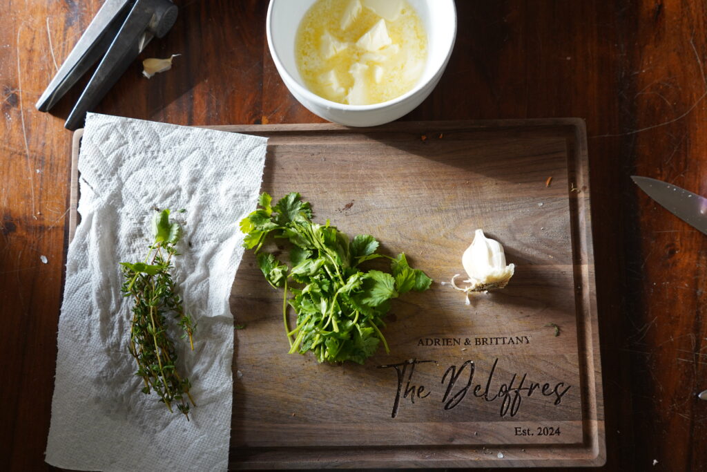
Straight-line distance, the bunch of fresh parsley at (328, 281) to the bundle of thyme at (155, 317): 5.6 in.
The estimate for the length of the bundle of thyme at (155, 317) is 6.2 in.
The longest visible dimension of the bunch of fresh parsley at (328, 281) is 6.2 in.
